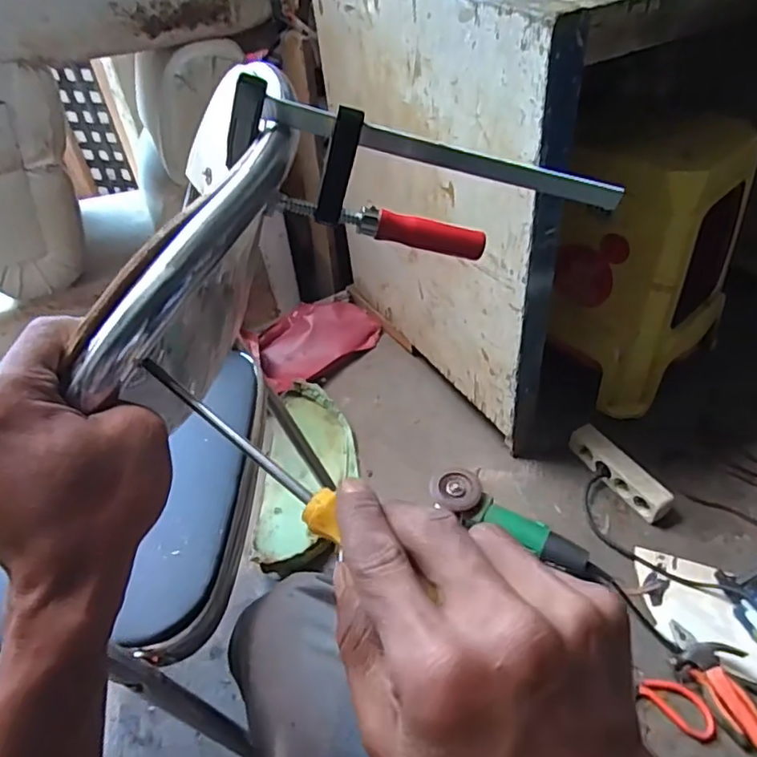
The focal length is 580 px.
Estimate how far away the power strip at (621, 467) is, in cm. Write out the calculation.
Edge pixels: (572, 433), (666, 513)
True size ~ 22.0 cm
Size in the image = sqrt((666 - 572)**2 + (513 - 433)**2) = 123 px
Depth = focal length * true size / size in the image = 580 * 22.0 / 123 = 103.7 cm
